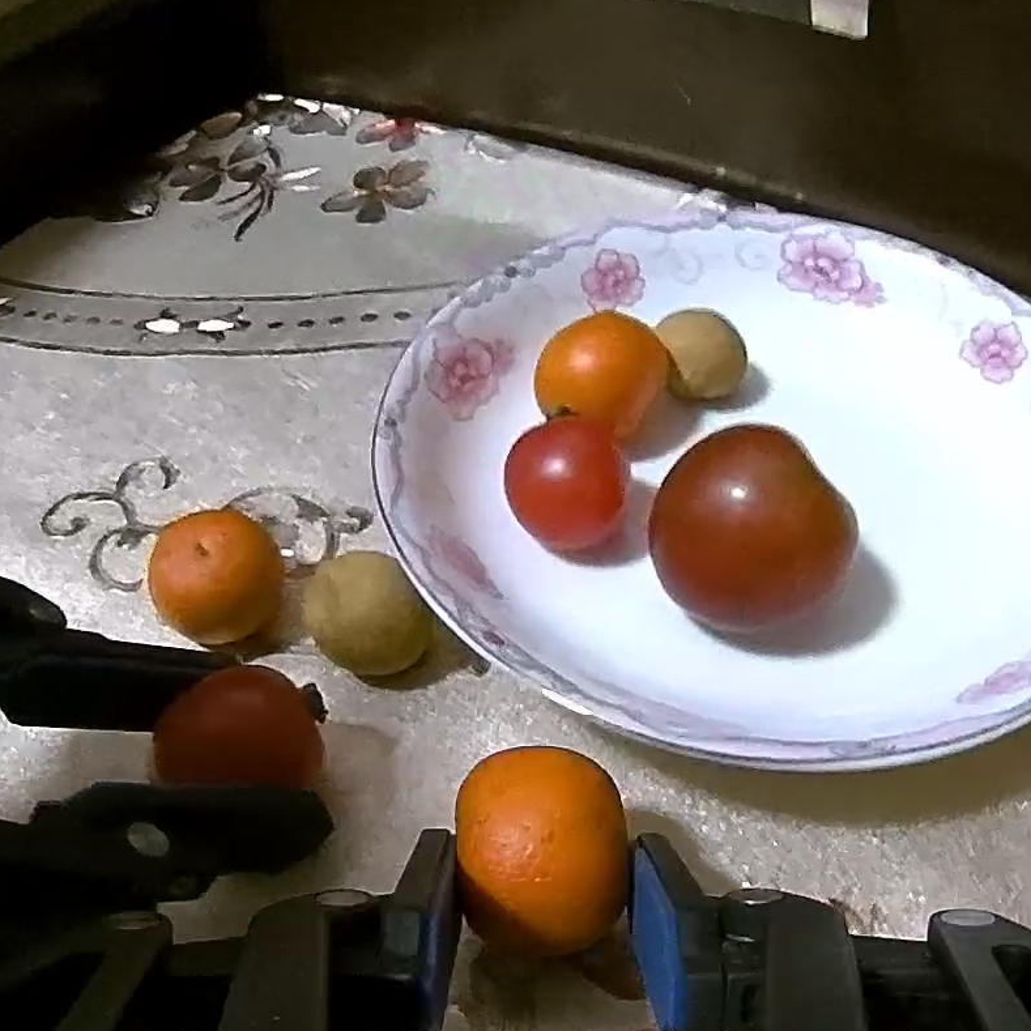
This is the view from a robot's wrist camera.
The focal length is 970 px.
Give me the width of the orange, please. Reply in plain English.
Around 0.9 inches across.
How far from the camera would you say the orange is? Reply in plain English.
I'd say 5.2 inches.
